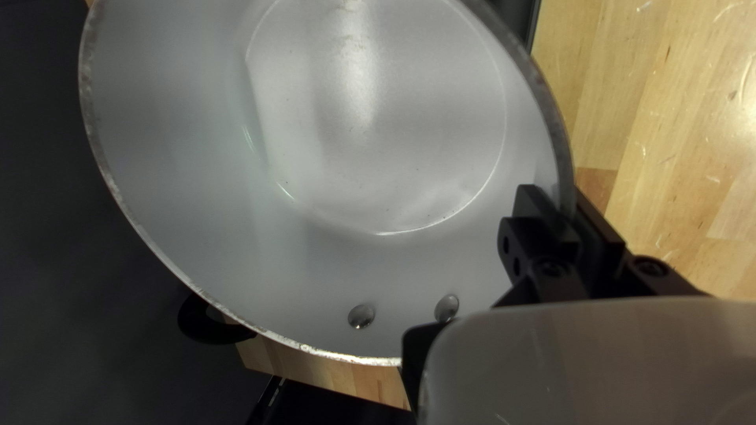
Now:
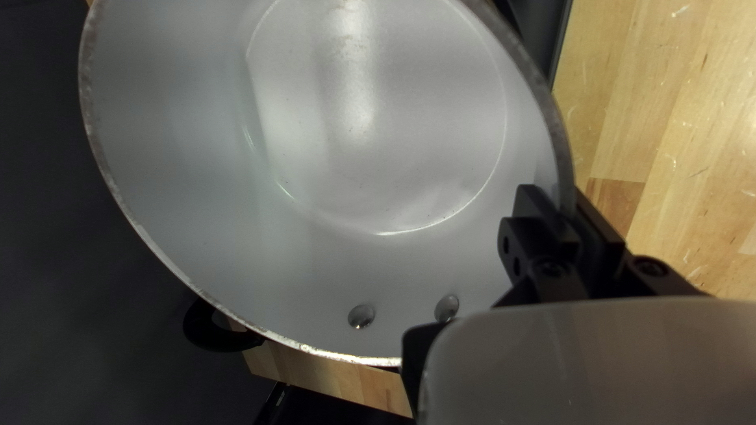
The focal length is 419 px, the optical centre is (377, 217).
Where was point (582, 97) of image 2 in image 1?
[557, 88]
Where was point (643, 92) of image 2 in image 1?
[613, 83]
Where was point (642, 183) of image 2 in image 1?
[614, 171]
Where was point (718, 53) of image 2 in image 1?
[679, 46]
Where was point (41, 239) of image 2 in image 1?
[38, 231]
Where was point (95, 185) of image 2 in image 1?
[91, 180]
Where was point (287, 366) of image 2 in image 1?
[281, 360]
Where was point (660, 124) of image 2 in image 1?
[629, 114]
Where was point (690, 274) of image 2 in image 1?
[663, 258]
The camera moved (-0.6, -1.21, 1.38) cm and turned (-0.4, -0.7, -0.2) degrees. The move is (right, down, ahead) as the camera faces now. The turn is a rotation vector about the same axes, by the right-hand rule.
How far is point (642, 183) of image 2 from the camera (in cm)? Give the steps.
In image 1: (614, 171)
Lens distortion: small
Without the rotation = (614, 171) rotated by (0.4, 0.7, 0.2) degrees = (621, 169)
Disparity in x = 621 - 642 = -21 px
Pixels from centre = 621 - 377 = 244 px
Depth = (focal length * move right - pixels from centre * move ahead) / disparity = (419 * (-0.6) - 244 * 1.38) / (-21) = (-251.4 - 336.72) / (-21) = -588.12 / (-21) = 28.0 cm
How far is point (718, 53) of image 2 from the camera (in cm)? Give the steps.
In image 1: (679, 46)
Lens distortion: small
Without the rotation = (679, 46) rotated by (0.4, 0.7, 0.2) degrees = (688, 42)
Disparity in x = 688 - 718 = -30 px
Pixels from centre = 688 - 377 = 311 px
Depth = (focal length * move right - pixels from centre * move ahead) / disparity = (419 * (-0.6) - 311 * 1.38) / (-30) = (-251.4 - 429.18) / (-30) = -680.58 / (-30) = 22.7 cm
